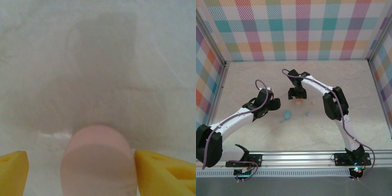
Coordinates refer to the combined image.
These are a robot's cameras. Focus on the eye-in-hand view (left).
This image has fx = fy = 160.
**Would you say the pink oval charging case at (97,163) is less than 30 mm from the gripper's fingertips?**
Yes.

